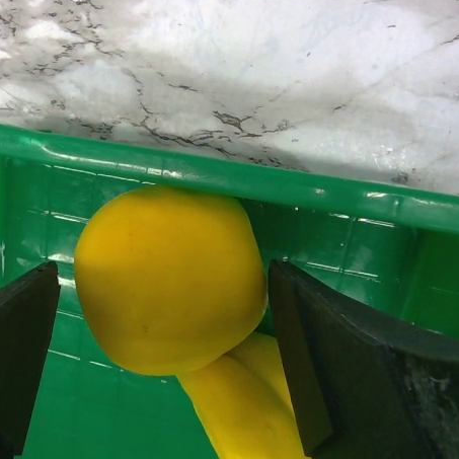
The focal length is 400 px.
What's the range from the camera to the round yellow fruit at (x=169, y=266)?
roughly 12.9 centimeters
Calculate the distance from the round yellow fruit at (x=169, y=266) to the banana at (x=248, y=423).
roughly 7.1 centimeters
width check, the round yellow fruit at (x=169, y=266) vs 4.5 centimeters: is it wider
yes
